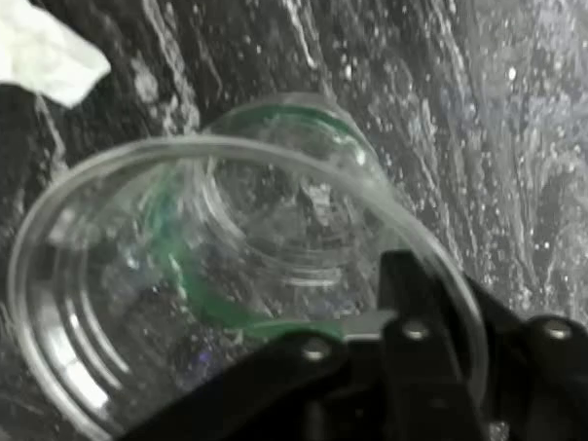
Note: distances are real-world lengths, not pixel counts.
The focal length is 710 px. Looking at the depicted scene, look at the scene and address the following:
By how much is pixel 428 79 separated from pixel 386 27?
0.03 metres

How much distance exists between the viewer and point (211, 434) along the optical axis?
0.10 metres

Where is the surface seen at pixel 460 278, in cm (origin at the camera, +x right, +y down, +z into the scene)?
(3.5, 1.2, 14.9)

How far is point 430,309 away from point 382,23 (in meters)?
0.15

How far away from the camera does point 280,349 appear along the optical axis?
4.71 inches

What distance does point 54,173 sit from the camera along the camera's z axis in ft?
0.96

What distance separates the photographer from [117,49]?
0.27 meters

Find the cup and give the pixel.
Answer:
(228,240)

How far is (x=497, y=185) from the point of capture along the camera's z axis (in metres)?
0.28

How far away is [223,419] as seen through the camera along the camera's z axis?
102 millimetres

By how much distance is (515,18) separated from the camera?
0.840ft

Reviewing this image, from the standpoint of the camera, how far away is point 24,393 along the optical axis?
34.7cm

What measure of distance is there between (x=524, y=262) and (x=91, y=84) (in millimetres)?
186

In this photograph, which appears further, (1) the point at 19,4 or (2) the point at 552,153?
(2) the point at 552,153

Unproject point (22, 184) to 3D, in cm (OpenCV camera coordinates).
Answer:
(-11.3, -1.5, 29.6)

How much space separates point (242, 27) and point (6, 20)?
0.08 m

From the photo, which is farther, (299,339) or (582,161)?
(582,161)
